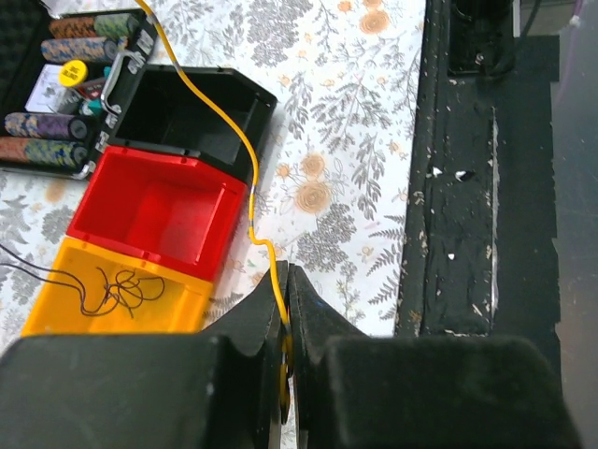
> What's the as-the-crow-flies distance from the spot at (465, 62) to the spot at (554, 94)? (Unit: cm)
They're about 10.2 cm apart.
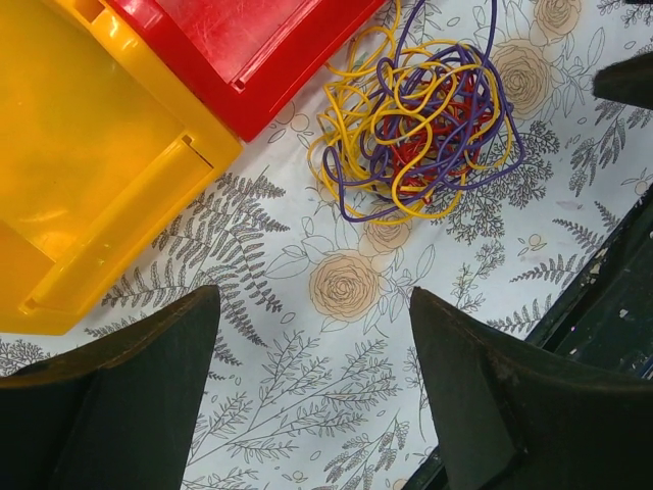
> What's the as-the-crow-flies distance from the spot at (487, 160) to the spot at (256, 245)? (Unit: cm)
They're about 13.5 cm apart.
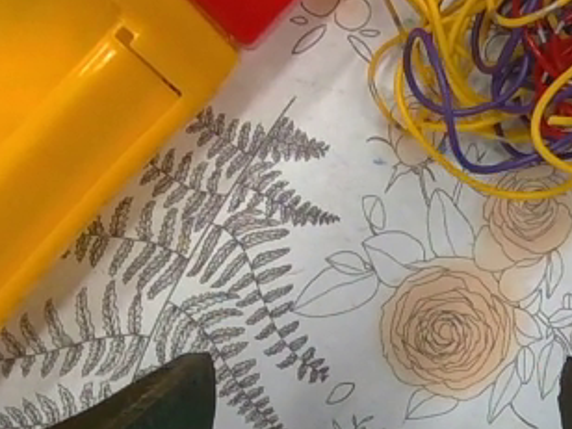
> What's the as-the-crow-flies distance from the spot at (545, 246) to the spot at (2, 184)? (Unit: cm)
They're about 13.8 cm apart.
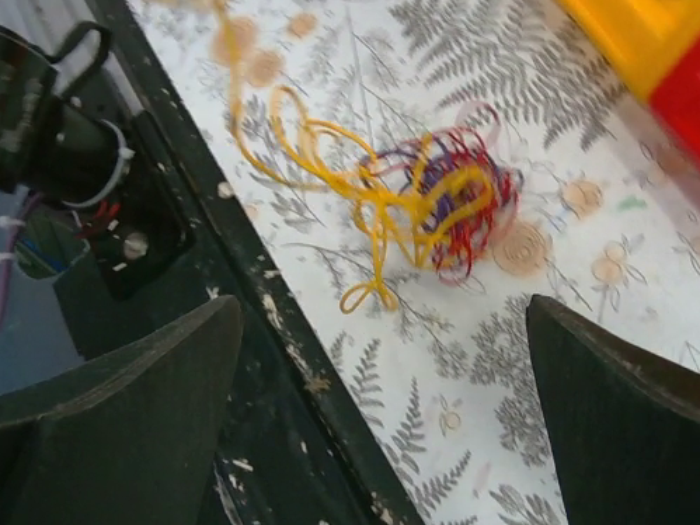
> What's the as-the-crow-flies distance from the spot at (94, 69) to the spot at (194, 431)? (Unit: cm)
They're about 36.8 cm apart.
